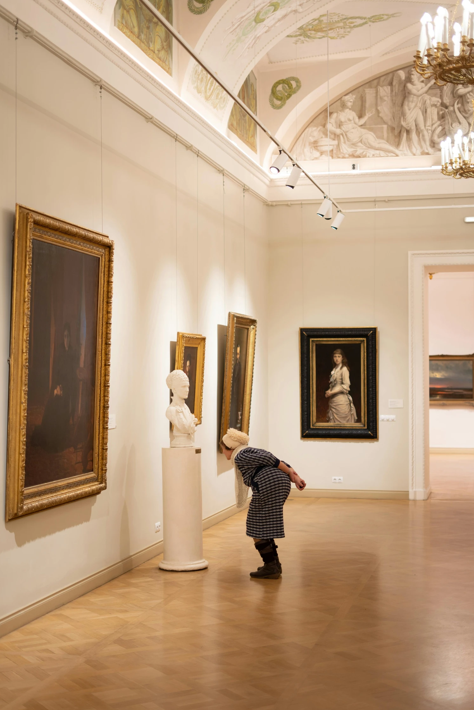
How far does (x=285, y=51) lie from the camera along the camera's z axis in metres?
15.3

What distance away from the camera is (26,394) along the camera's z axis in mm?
7089

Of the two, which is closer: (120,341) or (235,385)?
(120,341)

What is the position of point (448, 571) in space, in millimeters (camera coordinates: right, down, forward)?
(2620, 2692, 9461)

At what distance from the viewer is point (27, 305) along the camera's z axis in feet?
23.0

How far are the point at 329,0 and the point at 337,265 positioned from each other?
17.5 feet

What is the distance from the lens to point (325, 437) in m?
16.0

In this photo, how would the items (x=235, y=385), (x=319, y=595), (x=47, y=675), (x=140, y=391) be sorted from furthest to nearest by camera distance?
(x=235, y=385) > (x=140, y=391) > (x=319, y=595) > (x=47, y=675)

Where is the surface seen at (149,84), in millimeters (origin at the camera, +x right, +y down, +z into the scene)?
(-1161, -3588, 10092)

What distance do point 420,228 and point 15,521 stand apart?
37.1 ft

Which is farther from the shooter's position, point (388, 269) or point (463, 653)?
point (388, 269)

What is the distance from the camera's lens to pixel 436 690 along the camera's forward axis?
5.64 m

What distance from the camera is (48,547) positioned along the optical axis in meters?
7.68

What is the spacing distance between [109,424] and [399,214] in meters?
9.27

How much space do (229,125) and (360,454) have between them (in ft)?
23.4

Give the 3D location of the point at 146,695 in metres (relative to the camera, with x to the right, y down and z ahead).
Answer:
(-0.65, 2.47, 5.50)

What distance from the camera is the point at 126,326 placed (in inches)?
373

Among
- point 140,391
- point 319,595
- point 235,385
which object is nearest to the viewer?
point 319,595

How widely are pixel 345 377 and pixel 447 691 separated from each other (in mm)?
10552

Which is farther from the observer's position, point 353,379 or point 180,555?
point 353,379

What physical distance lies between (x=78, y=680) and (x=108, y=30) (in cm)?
740

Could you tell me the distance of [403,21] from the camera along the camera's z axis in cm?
1430

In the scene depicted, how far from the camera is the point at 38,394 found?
7374 millimetres
